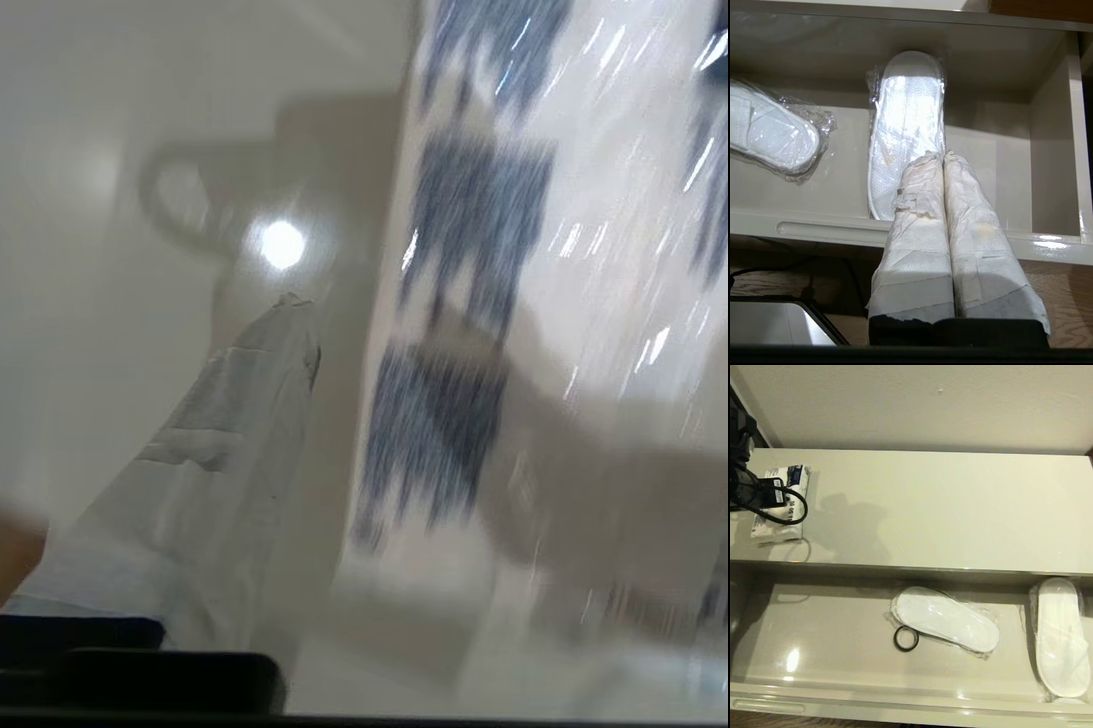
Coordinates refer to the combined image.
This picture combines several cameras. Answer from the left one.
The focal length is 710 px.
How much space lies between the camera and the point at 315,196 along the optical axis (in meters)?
0.224

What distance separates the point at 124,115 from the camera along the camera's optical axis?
0.240 m

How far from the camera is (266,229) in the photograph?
0.753 ft

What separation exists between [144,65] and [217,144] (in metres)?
0.035

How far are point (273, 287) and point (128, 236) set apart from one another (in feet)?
0.170

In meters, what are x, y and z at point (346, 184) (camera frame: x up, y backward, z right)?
(0.055, -0.220, -0.005)

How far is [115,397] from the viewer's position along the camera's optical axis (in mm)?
252

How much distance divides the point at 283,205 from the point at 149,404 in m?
0.081

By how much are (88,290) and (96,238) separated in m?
0.018

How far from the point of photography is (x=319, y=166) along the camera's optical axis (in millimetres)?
222

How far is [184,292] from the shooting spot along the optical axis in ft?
0.790

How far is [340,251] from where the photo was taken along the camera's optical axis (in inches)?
8.76

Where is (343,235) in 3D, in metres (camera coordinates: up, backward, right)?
(0.040, -0.221, -0.005)

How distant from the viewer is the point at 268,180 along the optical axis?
0.748ft
